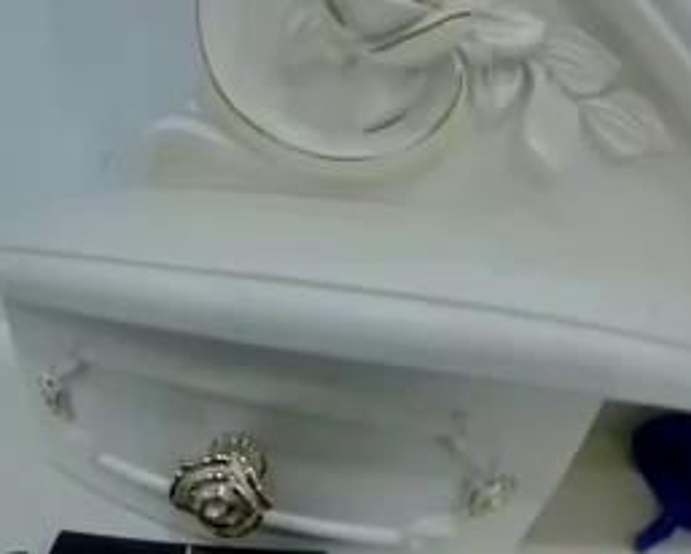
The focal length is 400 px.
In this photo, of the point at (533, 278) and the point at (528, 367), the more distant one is the point at (533, 278).
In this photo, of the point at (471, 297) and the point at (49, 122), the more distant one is the point at (49, 122).
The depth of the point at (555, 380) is three inches.
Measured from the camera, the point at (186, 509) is three inches away.
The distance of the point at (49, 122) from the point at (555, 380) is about eleven inches.
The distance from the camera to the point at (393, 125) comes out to seven inches.
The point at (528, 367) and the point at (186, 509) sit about three inches from each other.
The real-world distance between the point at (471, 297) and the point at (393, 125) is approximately five inches.
